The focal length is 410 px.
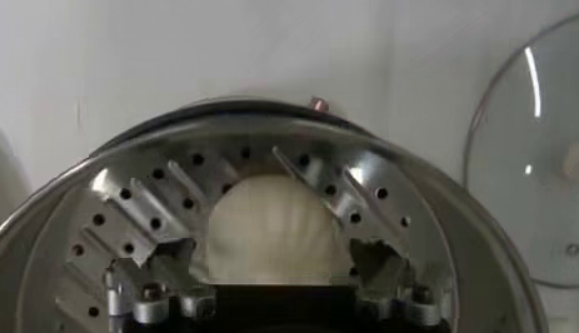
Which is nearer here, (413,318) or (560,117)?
(413,318)

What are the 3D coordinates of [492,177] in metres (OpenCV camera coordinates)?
(0.209, 0.010, 0.444)

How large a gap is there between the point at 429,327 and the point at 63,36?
361mm

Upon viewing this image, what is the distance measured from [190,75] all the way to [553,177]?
0.390 meters

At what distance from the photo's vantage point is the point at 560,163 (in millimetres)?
453

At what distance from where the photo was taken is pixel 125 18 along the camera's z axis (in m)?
0.349

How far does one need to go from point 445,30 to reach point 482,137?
114mm

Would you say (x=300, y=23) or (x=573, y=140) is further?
(x=573, y=140)

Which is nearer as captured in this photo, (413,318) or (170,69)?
(413,318)

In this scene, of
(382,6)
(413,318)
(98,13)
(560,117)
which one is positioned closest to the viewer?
(413,318)

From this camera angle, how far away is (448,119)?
42.2 cm

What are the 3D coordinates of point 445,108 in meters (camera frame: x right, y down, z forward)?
(0.154, -0.058, 0.419)

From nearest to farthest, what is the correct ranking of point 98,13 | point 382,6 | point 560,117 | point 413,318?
point 413,318 → point 98,13 → point 382,6 → point 560,117

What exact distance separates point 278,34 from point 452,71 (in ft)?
0.574

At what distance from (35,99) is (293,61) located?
0.788ft

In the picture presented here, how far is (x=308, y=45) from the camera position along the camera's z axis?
38.2cm

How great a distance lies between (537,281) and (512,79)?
0.229 meters

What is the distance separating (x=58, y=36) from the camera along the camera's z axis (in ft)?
1.125

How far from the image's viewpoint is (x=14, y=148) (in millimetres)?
358

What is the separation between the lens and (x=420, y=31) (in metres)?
0.397

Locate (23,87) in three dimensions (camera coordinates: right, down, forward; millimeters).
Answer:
(-242, -72, 347)

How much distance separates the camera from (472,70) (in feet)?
1.358

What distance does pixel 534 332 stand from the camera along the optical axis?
0.248 m
